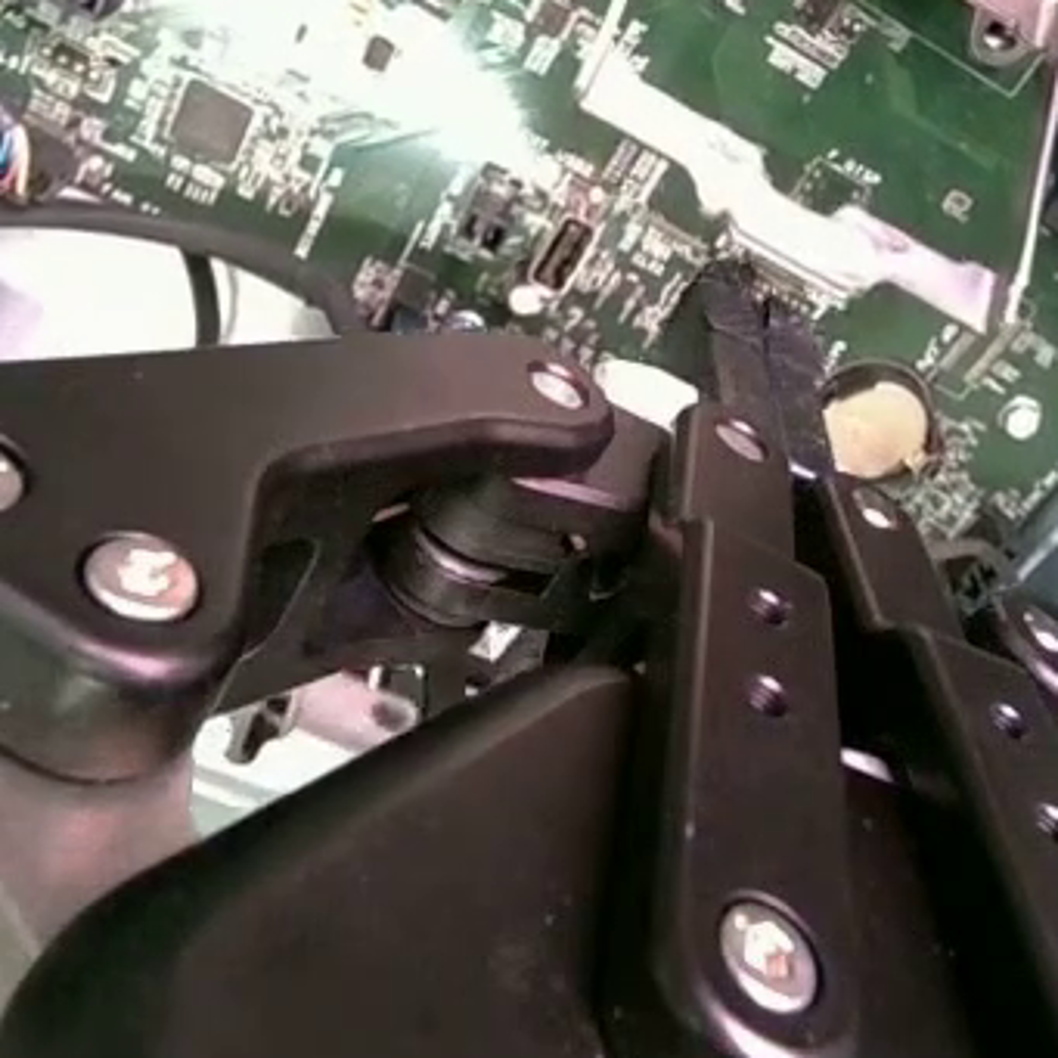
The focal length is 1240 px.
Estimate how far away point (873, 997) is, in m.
0.073
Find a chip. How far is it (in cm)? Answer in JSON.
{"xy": [209, 125], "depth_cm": 19.6}
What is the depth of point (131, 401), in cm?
8.4
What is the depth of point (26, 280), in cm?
22.7
